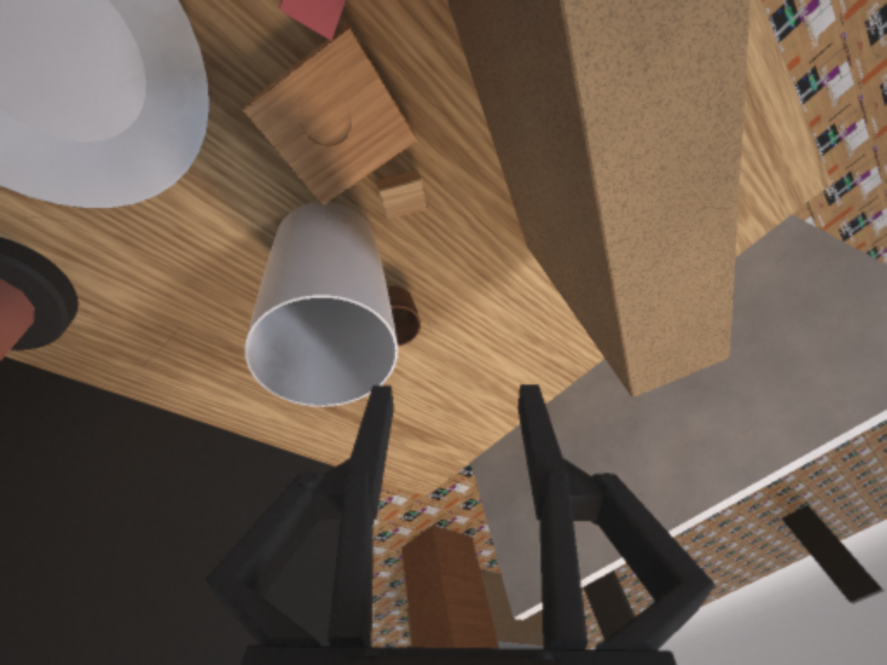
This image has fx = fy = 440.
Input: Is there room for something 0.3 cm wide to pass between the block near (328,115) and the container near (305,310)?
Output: yes
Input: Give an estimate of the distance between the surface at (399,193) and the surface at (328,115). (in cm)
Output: 6.7
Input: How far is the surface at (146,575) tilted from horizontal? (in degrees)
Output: 90
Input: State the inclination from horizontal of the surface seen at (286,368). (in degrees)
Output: 89
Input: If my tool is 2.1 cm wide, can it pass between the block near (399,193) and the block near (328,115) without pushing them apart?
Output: no
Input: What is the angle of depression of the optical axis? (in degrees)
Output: 49
